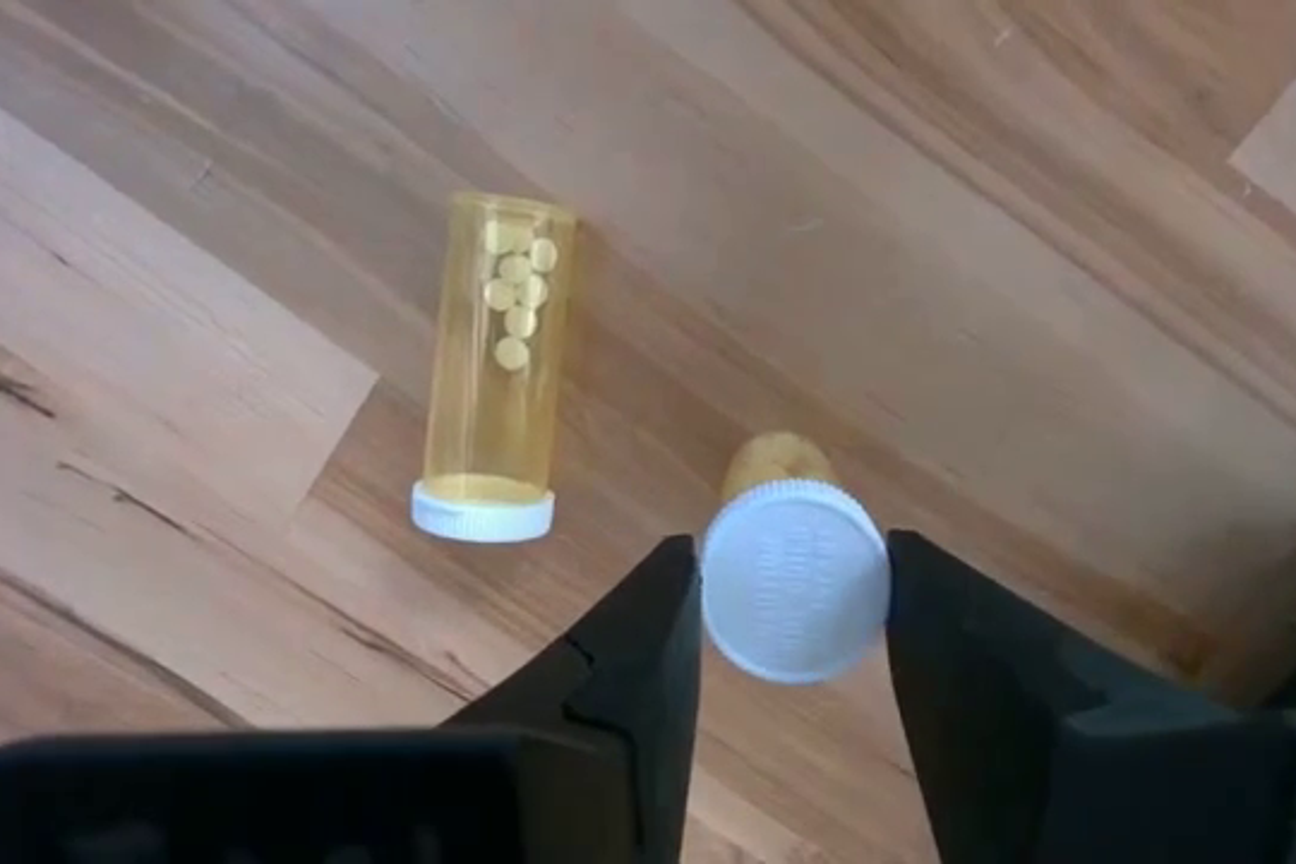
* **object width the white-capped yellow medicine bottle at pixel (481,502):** 0.027 m.
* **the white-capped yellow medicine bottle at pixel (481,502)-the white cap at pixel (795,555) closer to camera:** The white cap.
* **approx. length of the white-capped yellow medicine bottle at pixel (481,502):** 0.069 m.
